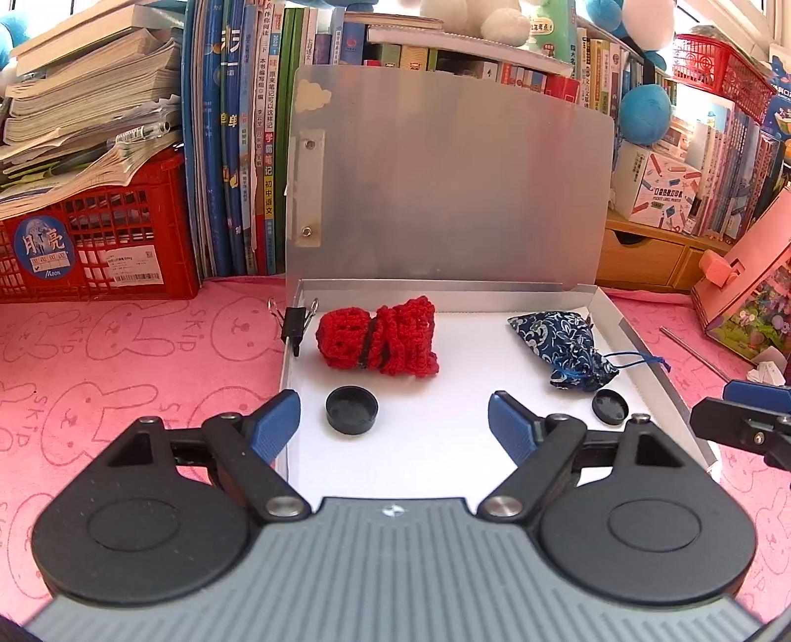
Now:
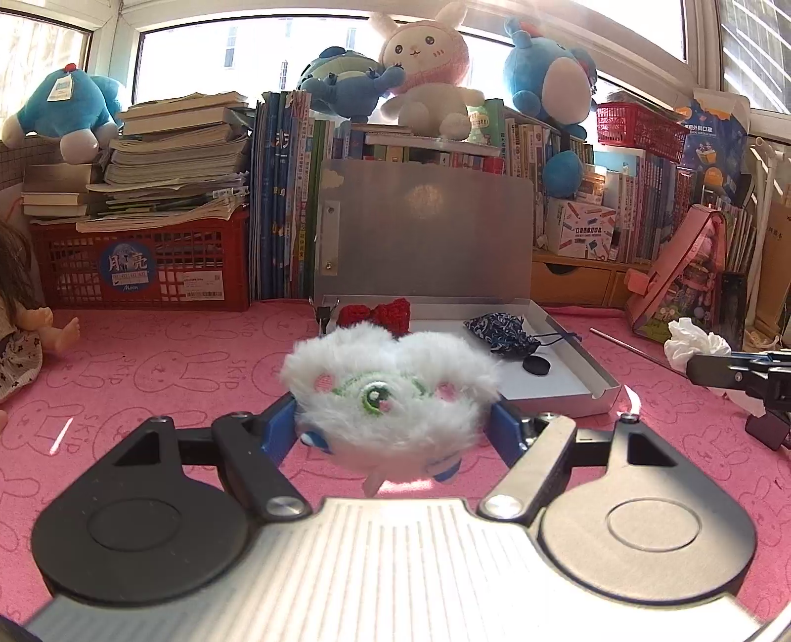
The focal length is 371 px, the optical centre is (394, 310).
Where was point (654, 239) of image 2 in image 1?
[727, 209]
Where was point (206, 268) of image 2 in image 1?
[133, 243]
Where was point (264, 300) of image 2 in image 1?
[220, 277]
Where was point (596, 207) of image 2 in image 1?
[680, 164]
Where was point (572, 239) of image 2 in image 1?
[648, 202]
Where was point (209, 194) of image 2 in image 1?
[112, 141]
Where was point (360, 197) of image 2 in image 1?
[358, 124]
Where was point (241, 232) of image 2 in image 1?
[173, 189]
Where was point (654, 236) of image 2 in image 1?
[728, 207]
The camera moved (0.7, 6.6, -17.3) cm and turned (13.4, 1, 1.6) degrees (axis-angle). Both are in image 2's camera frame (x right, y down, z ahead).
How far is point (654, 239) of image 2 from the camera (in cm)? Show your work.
Same point in image 1: (727, 209)
Lens distortion: too large to triangulate
Depth by eye ≈ 63.5 cm
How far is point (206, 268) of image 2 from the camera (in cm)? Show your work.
Same point in image 1: (133, 243)
Lens distortion: too large to triangulate
Depth by eye ≈ 44.9 cm
